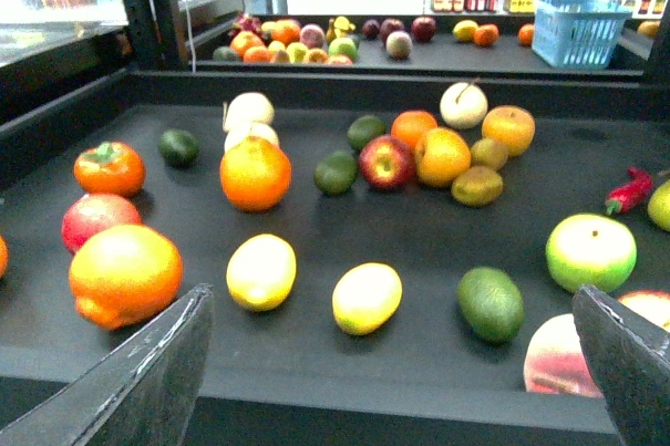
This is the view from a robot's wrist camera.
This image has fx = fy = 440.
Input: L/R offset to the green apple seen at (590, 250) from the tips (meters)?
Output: For the green apple seen at (590, 250): 0.230 m to the right.
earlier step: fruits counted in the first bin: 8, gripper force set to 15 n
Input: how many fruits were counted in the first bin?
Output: 8 fruits were counted in the first bin.
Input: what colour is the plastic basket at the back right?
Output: light blue
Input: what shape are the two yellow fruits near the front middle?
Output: they're oval, like lemons.
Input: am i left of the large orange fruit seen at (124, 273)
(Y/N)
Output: N.
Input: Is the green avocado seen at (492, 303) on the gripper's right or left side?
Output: For the green avocado seen at (492, 303), it's right.
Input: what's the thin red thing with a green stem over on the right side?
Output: it looks like a red chili pepper.
